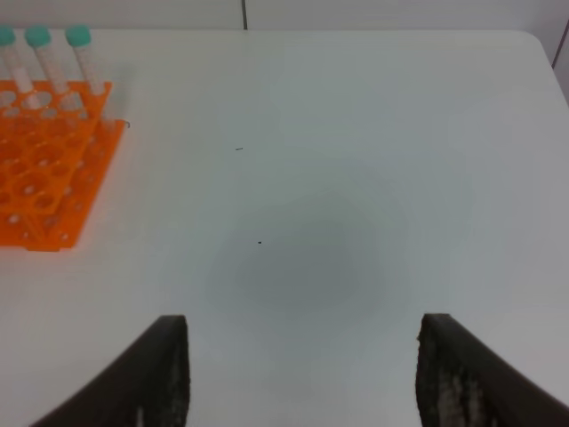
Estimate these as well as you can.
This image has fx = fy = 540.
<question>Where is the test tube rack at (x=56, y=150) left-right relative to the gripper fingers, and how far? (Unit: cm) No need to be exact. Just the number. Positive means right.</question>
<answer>-19</answer>
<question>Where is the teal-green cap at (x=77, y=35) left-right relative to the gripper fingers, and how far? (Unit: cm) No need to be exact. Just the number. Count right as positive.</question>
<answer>-17</answer>
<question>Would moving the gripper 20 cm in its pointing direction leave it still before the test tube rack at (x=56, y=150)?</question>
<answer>yes</answer>
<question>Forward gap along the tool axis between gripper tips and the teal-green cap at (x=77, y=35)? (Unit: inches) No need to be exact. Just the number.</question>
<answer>16</answer>
